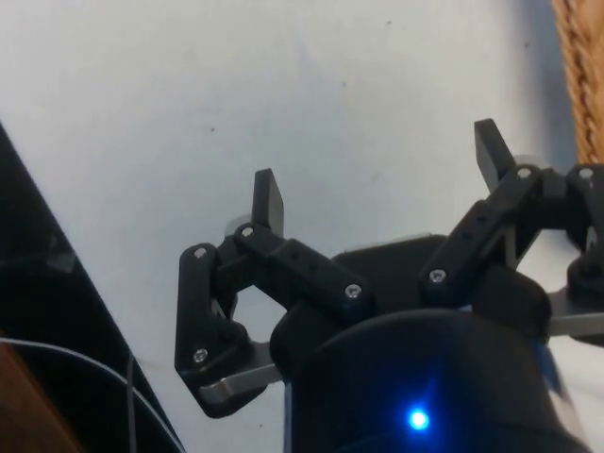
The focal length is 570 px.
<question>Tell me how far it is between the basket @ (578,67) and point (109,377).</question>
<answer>70.3 centimeters</answer>
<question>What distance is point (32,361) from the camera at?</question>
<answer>79.4 centimeters</answer>
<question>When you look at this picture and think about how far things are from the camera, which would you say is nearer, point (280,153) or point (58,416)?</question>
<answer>Point (280,153)</answer>
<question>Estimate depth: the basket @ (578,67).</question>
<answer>33.2 centimeters</answer>
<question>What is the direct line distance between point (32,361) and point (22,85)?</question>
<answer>46.4 centimeters</answer>
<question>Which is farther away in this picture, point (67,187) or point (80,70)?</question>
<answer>Point (67,187)</answer>
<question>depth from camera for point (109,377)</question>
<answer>80.6 centimeters</answer>
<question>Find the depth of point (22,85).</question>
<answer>46.6 centimeters</answer>
